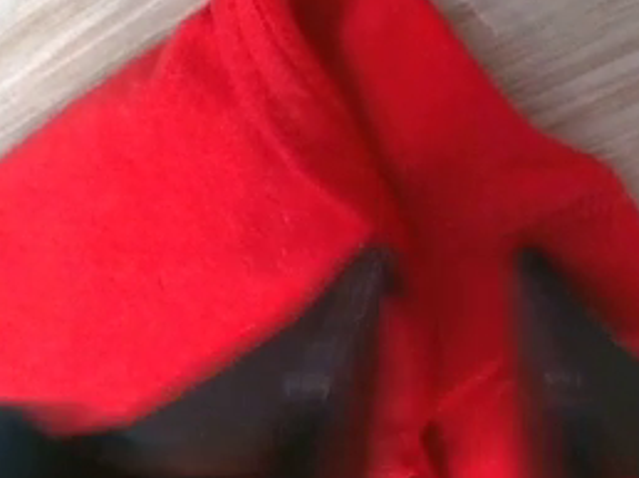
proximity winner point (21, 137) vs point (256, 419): Point (256, 419).
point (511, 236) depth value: 0.145 m.
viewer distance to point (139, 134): 0.171 m.
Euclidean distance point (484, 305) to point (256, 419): 0.073 m.
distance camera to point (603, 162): 0.139 m.
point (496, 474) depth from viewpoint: 0.163 m.
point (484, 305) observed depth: 0.151 m.
